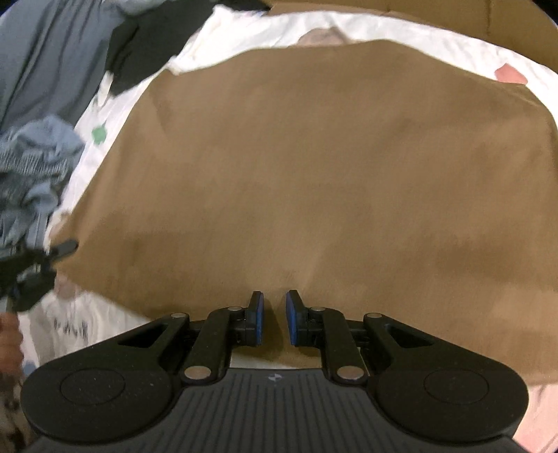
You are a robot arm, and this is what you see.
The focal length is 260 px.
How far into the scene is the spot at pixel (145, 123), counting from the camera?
Approx. 302 mm.
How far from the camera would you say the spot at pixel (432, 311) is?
Approx. 140 mm.
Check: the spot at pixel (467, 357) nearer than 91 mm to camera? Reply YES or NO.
YES.
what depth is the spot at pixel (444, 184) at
Approx. 169 mm.
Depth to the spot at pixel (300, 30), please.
Approx. 325 mm.
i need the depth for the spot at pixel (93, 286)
Approx. 246 mm.
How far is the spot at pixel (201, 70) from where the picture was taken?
Approx. 313 mm.
